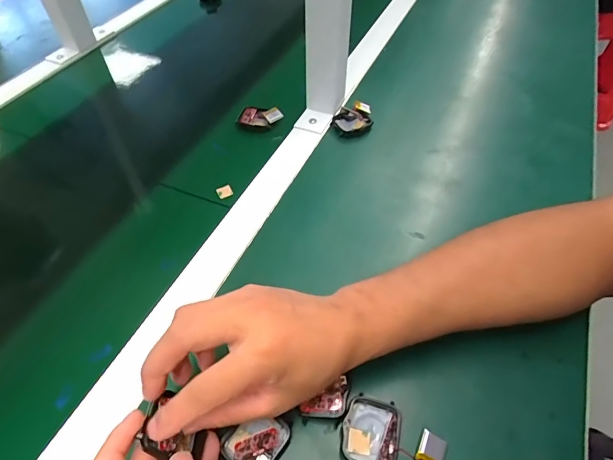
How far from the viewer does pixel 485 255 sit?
12.17 inches

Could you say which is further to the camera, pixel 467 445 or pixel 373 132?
pixel 373 132

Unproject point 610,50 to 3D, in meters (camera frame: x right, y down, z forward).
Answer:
(0.957, -0.568, 1.293)

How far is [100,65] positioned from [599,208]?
72.3 cm

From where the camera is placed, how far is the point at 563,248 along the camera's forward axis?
305 mm

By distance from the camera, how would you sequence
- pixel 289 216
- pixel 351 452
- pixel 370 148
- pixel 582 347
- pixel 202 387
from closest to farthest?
pixel 202 387 → pixel 351 452 → pixel 582 347 → pixel 289 216 → pixel 370 148

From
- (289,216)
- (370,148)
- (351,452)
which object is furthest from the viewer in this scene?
(370,148)

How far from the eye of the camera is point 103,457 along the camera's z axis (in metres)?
0.223

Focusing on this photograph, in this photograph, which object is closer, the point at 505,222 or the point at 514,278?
the point at 514,278

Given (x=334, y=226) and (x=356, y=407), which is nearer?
(x=356, y=407)

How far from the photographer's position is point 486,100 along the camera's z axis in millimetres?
522

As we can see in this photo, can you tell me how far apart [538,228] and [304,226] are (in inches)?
8.12

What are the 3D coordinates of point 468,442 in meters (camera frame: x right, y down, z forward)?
(0.112, 0.147, 0.289)

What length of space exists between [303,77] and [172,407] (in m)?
0.396

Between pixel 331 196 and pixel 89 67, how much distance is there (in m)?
0.520

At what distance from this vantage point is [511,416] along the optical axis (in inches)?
11.85

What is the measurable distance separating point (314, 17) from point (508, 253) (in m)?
0.325

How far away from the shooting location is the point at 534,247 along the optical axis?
1.013 feet

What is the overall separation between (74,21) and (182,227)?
15.27 inches

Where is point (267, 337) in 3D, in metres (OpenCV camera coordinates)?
(-0.023, 0.062, 0.236)

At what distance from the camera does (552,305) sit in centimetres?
31.1

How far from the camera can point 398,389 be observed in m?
0.308

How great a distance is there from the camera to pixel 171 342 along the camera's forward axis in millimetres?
231
